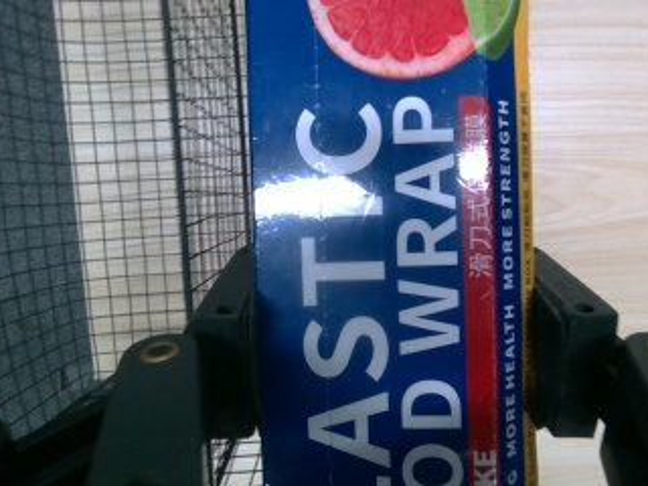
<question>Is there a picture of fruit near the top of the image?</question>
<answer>Yes, there is.</answer>
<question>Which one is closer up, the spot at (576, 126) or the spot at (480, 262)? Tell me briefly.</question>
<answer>the spot at (480, 262)</answer>
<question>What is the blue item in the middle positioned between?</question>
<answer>It is between the two black gripper fingers.</answer>
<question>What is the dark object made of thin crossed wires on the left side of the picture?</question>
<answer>It is a wire mesh basket or cage.</answer>
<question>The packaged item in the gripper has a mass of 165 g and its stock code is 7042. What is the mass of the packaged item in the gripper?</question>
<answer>Its mass is 165 g.</answer>
